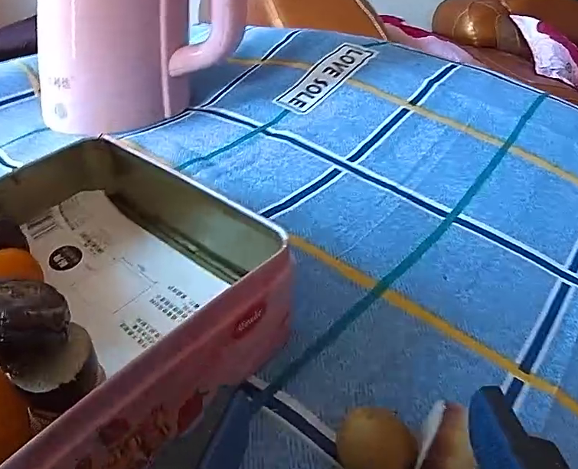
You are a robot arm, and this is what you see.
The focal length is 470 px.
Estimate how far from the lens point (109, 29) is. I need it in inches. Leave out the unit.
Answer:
12.3
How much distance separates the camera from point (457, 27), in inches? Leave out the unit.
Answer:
82.1
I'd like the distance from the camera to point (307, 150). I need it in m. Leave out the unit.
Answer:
0.318
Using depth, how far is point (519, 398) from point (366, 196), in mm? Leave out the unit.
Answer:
151
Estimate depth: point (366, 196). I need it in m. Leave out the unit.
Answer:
0.281
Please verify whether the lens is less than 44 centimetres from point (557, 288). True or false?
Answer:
true
